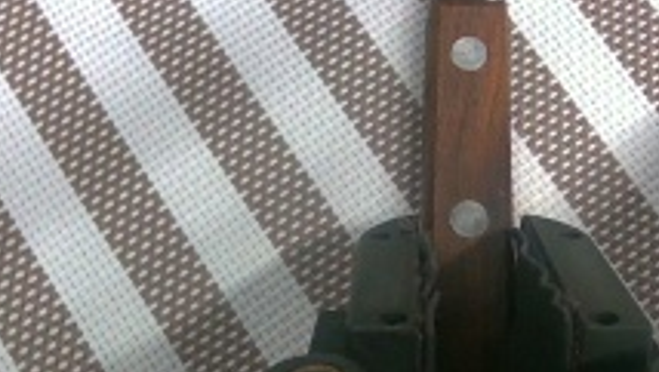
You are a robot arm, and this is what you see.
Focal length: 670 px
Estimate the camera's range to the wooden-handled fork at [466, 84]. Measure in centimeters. In camera coordinates, the wooden-handled fork at [466, 84] has a depth of 9.5 centimeters.
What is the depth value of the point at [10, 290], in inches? The camera is separated from the point at [10, 290] by 4.5 inches.
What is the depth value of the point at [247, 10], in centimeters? The distance from the camera to the point at [247, 10] is 12.3 centimeters.
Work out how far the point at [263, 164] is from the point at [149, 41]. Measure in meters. distance from the point at [263, 164] to the point at [149, 41] is roughly 0.030 meters
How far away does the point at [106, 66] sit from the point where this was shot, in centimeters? From where the picture was taken, the point at [106, 66] is about 12.3 centimeters away.
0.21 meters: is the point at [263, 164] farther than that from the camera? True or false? False.
